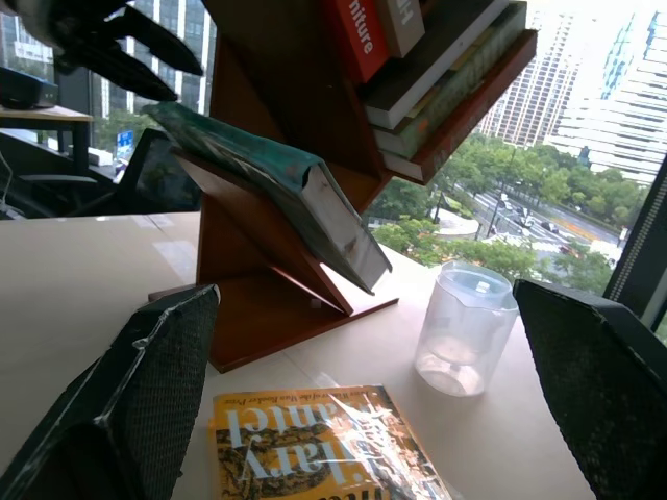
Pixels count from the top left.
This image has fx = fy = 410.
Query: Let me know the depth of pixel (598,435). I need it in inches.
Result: 2.7
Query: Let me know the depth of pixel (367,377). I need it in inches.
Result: 16.1
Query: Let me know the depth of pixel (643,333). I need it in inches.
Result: 2.7
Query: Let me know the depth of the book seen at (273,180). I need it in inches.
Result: 11.1
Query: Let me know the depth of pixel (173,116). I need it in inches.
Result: 13.6
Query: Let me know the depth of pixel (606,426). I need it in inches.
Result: 2.7
